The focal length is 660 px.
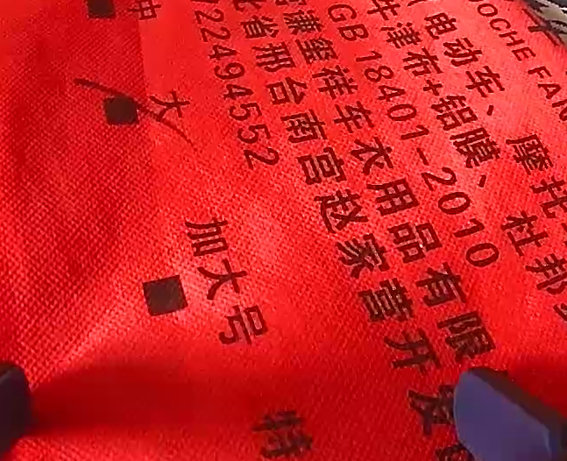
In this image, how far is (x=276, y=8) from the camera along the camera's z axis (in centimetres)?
23.6

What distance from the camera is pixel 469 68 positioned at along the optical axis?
0.22 metres

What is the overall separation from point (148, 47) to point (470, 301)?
135mm

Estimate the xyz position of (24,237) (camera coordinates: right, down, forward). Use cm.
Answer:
(-7.1, 0.2, 16.9)

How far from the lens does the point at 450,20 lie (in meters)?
0.24

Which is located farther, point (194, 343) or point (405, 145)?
point (405, 145)

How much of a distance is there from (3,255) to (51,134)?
0.144ft

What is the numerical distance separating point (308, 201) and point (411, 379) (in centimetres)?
6.2

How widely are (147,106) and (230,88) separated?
0.03 meters

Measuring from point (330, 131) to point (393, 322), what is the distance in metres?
0.07

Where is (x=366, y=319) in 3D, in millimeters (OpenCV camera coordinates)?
(22, 23, 167)

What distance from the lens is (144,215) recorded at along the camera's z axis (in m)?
0.18

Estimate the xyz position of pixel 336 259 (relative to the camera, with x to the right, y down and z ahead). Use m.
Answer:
(0.014, 0.008, 0.179)

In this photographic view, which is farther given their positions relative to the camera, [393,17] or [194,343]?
[393,17]

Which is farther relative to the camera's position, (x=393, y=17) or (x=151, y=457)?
(x=393, y=17)

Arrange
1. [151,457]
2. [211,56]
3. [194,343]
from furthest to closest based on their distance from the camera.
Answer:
[211,56] > [194,343] > [151,457]

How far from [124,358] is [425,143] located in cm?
11.4

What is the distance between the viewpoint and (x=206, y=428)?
5.68 inches

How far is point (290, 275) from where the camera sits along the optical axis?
0.576ft

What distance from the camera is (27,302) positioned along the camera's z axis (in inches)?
6.34

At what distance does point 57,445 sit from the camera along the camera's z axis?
0.14 metres

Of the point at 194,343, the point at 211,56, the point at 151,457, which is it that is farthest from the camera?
the point at 211,56

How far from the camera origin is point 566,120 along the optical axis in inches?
8.12
